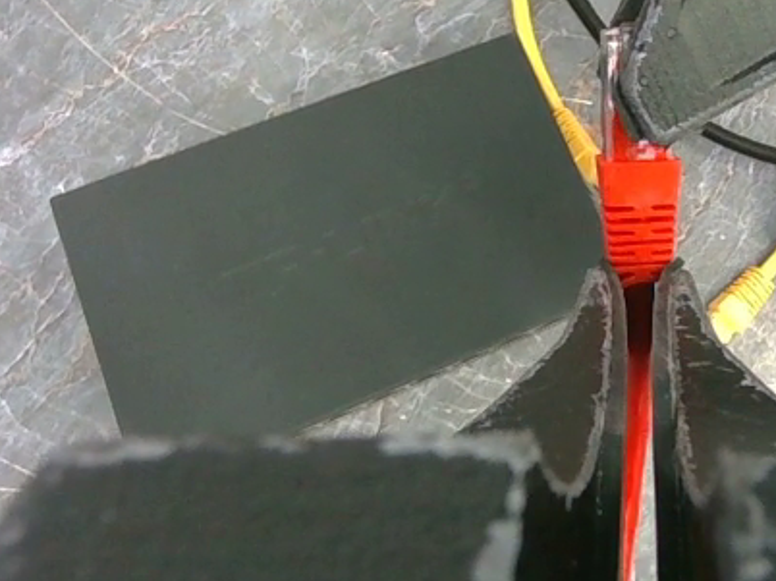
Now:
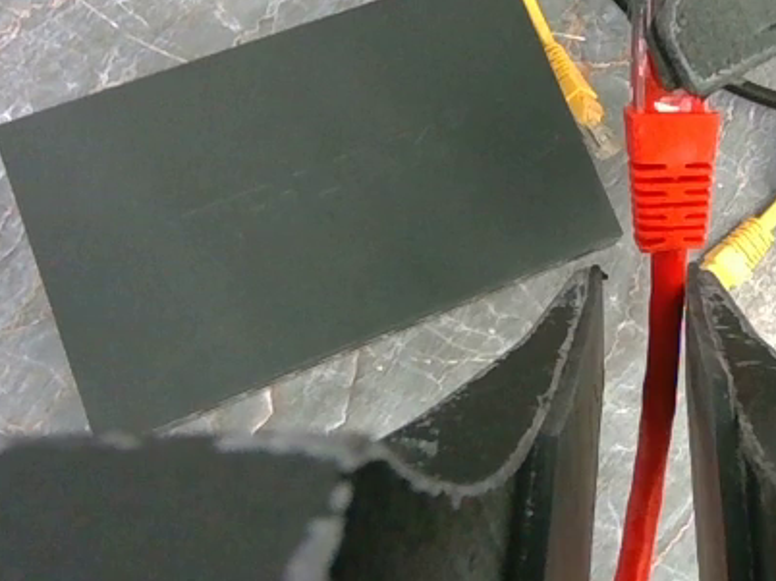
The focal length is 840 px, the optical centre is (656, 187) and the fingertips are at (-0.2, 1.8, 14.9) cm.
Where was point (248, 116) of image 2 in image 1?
[280, 183]
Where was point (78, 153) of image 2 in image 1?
[126, 219]
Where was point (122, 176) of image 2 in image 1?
[166, 240]
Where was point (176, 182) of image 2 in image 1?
[215, 245]
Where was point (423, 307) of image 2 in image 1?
[443, 358]
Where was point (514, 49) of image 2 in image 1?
[525, 114]
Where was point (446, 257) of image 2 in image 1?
[465, 311]
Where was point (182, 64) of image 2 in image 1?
[220, 136]
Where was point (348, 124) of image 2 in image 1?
[372, 187]
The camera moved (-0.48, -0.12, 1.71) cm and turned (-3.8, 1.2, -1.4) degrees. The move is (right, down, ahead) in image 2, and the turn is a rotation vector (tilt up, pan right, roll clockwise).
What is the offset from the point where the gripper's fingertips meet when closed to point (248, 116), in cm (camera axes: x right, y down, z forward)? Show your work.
In image 1: (280, 183)
Lens distortion: small, but there's too little parallax to triangulate reliably
Estimated depth ≈ 25.1 cm
Right of the camera = (x - centre x) · depth / focal length = (248 - 656) · 25.1 / 840 = -12.2 cm
Down from the camera = (y - centre y) · depth / focal length = (116 - 187) · 25.1 / 840 = -2.1 cm
Offset = (right, down, depth) - fingertips = (-12.2, -2.1, 25.1) - (-0.2, 1.8, 14.9) = (-12.0, -3.9, 10.2) cm
Between the fingers? no
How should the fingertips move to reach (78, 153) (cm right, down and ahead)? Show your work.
In image 1: (126, 219)
Lens distortion: small
Without the rotation = (126, 219) rotated by (3.8, -1.2, 1.4) degrees = (101, 150)
Parallax in x = 101 - 78 = 23 px
Pixels from centre = 101 - 656 = -555 px
Depth = (focal length · move right - pixels from centre · move ahead) / parallax = (840 · (-0.48) - (-555) · 1.71) / 23 = (-403.2 - (-949.05)) / 23 = 545.85 / 23 = 23.7 cm
Right of the camera ≈ -16.5 cm
Down from the camera ≈ -1.0 cm
Offset = (right, down, depth) - fingertips = (-16.5, -1.0, 23.7) - (-0.2, 1.8, 14.9) = (-16.3, -2.8, 8.8) cm
Between the fingers? no
